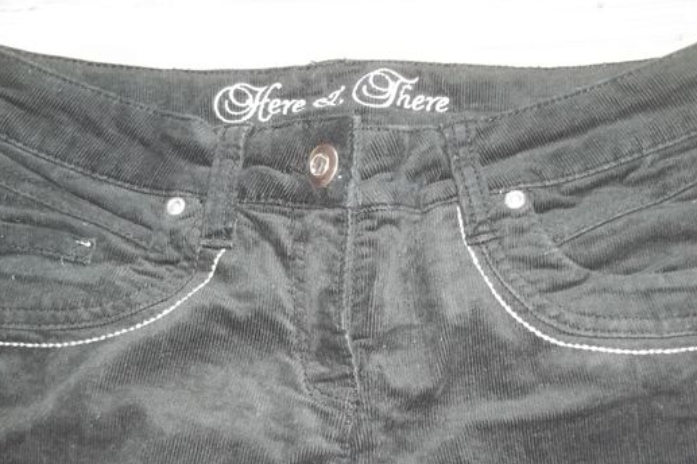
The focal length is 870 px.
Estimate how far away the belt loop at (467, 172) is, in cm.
40.5
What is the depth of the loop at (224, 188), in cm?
40.3
